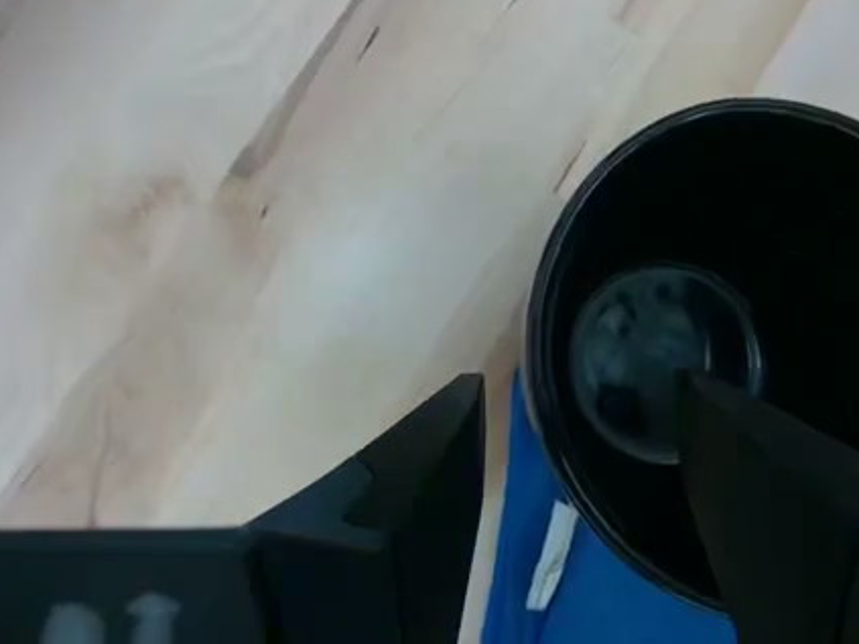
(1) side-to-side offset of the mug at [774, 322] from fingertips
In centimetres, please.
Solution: About 7.2 centimetres to the right.
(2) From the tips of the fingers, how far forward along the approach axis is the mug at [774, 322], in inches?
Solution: 3.8 inches.
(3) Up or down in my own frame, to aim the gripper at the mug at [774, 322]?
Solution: It's down.
